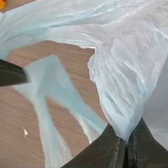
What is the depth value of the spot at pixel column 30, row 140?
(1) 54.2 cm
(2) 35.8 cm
(1)
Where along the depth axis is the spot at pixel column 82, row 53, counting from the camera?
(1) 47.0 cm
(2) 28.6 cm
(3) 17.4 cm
(1)
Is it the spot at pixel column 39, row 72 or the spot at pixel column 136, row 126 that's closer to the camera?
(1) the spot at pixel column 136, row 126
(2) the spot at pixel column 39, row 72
(1)
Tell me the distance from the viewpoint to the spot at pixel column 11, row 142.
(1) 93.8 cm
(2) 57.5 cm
(2)
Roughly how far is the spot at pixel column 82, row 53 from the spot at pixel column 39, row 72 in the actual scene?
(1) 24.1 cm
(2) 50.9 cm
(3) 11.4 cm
(1)
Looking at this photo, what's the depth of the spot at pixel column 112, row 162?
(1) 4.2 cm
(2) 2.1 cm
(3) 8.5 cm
(3)
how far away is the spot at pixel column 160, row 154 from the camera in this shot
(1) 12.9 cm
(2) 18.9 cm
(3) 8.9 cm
(3)
